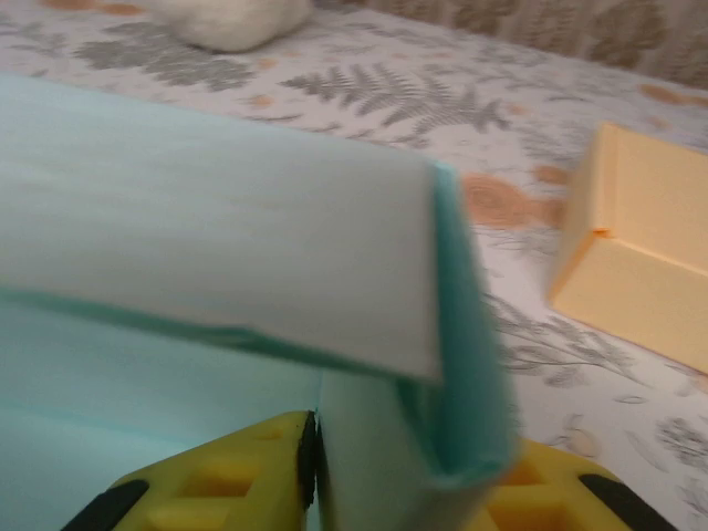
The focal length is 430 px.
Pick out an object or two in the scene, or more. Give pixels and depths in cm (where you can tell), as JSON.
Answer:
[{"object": "folded-over teal wall", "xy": [465, 365]}, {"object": "orange-yellow closed box", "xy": [642, 254], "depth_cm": 14.9}]

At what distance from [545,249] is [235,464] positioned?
0.18m

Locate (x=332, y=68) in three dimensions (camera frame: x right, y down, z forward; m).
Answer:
(-0.018, -0.147, 0.320)

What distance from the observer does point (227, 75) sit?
0.29m

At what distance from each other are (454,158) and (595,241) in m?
0.12

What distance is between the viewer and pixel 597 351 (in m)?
0.17

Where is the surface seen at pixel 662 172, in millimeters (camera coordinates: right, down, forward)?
(135, -41, 190)

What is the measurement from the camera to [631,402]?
0.506ft

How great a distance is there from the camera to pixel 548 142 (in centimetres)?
28.3

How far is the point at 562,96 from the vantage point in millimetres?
340

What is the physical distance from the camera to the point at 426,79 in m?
0.33

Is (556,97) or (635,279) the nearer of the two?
(635,279)

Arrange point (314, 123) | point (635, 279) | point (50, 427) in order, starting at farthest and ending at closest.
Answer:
point (314, 123)
point (635, 279)
point (50, 427)

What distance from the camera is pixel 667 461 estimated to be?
140 mm

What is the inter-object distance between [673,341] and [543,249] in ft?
0.21

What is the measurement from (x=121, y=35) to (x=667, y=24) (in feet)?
1.56

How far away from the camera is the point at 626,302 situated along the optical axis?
0.16 m

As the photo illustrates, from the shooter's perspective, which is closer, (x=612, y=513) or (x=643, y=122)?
(x=612, y=513)
